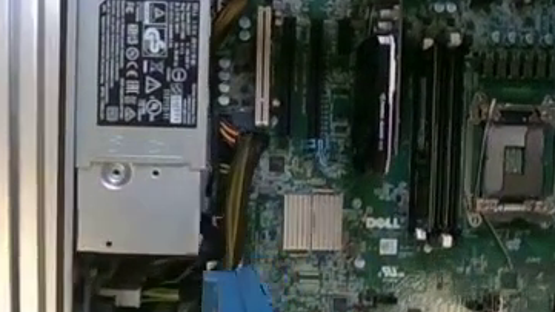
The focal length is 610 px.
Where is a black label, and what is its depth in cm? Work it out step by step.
Location: (146, 36)
Endpoints: (99, 61), (198, 63)
Size in pixels = sqrt((198 - 99)**2 + (63 - 61)**2) = 99 px
True size ~ 4.9 cm
Distance = focal length * true size / size in pixels = 610 * 4.9 / 99 = 30.2 cm
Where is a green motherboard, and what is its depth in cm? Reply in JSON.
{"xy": [509, 54], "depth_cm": 45.8}
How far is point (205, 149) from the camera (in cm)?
30.8
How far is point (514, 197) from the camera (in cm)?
46.2
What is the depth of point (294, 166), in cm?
45.8
